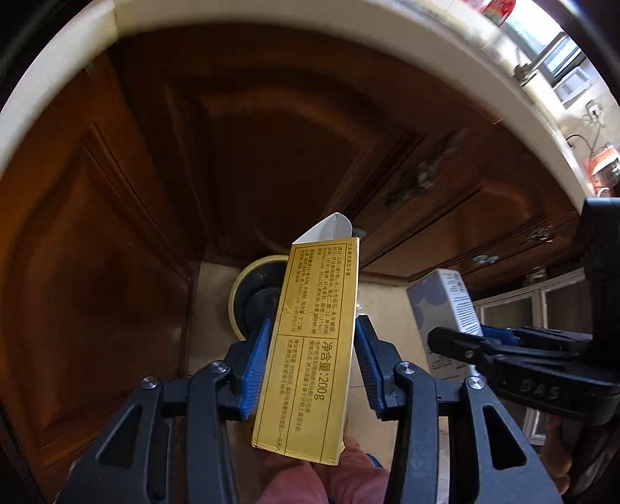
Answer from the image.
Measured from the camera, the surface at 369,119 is 188 millimetres away.
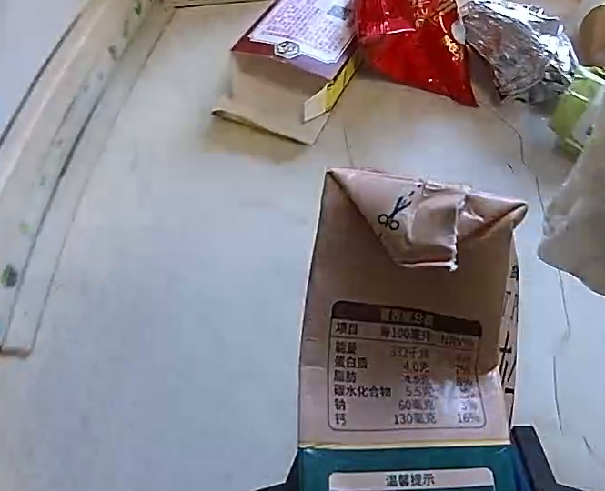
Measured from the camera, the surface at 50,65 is 269 millimetres away.
